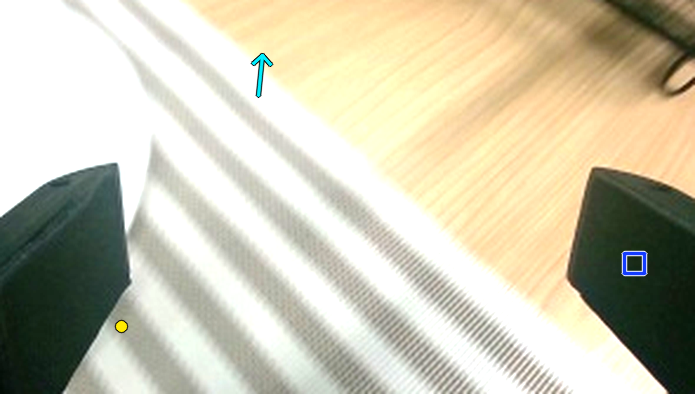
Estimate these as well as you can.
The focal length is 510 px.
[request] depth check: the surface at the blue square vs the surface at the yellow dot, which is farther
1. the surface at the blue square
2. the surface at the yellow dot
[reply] 2
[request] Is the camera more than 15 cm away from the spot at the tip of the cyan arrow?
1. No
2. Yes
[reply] 2
